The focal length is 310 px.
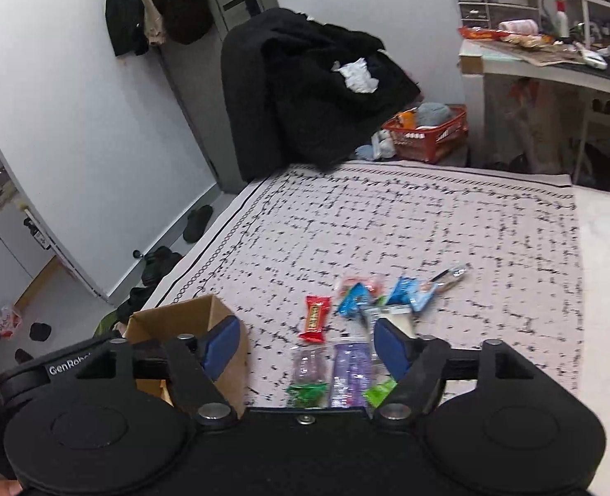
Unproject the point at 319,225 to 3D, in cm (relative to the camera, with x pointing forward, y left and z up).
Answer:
(52.8, -2.5, 3.9)

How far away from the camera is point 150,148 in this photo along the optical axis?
1.327m

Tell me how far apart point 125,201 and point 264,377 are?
4.171 ft

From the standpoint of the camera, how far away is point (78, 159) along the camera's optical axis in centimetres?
103.1

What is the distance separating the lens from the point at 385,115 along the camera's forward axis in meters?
0.692

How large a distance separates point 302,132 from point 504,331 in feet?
1.680

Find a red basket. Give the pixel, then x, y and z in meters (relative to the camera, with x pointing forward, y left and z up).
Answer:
(429,134), at (0.538, -0.242, 0.220)

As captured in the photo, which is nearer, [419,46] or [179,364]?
[179,364]

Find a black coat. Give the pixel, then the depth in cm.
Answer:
[309, 87], 59.4 cm

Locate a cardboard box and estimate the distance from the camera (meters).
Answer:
(164,320), 0.388 meters

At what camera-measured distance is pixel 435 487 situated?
3.5cm

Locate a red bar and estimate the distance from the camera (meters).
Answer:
(315, 318), 0.386 meters

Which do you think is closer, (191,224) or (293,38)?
(293,38)

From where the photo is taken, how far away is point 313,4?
786mm

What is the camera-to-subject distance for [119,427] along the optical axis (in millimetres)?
44

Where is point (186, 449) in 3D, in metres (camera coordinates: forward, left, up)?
(0.044, 0.022, -0.036)

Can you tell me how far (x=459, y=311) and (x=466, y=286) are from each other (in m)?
0.038

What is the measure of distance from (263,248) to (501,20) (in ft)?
2.517

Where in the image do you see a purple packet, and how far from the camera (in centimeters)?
(348, 372), 30.2 centimeters

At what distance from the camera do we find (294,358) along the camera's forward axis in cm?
35.1

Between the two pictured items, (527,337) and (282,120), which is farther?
(282,120)

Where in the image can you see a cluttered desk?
(544, 58)

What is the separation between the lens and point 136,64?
3.724 feet
